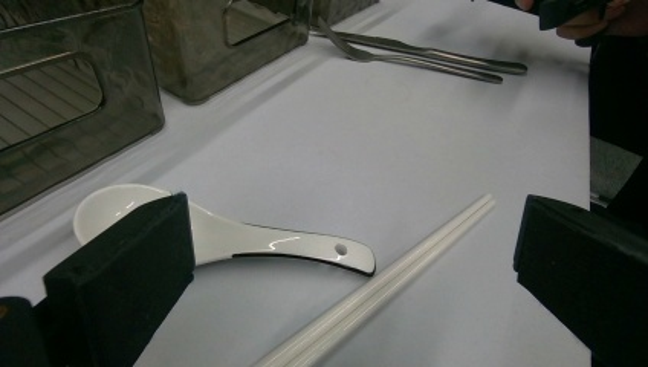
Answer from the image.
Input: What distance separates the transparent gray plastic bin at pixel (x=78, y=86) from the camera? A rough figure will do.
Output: 0.22 metres
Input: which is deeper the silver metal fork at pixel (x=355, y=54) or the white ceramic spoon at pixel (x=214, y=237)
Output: the silver metal fork
